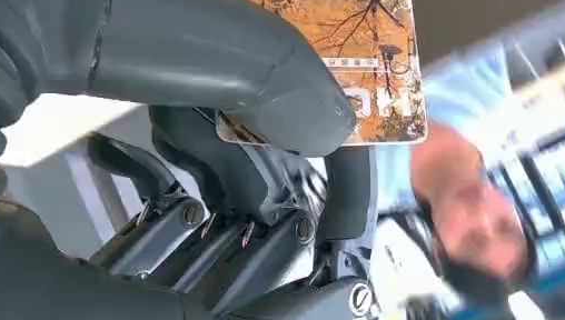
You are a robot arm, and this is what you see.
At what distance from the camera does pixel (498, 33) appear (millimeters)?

About 265 millimeters.

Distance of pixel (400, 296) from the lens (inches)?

It's about 78.5 inches away.

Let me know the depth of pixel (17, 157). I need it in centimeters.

I'd estimate 70.7 centimeters.

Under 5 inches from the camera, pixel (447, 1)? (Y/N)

N

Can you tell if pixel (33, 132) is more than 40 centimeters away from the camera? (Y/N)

Y

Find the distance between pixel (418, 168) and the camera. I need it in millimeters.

886 millimeters, roughly.

